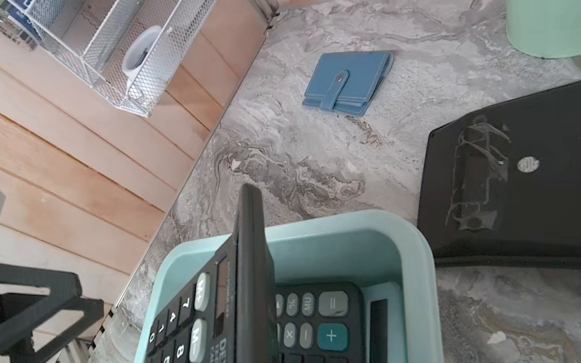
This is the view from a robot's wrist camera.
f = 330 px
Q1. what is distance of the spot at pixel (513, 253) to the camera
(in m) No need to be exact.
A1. 0.25 metres

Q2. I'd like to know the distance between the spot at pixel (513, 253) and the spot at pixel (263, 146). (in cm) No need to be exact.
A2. 35 centimetres

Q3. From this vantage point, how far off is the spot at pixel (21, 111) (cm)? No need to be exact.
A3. 45 centimetres

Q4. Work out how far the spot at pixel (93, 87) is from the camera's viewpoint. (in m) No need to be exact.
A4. 0.50 metres

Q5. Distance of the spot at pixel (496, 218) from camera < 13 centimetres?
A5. no

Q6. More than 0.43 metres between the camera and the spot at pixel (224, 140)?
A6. yes

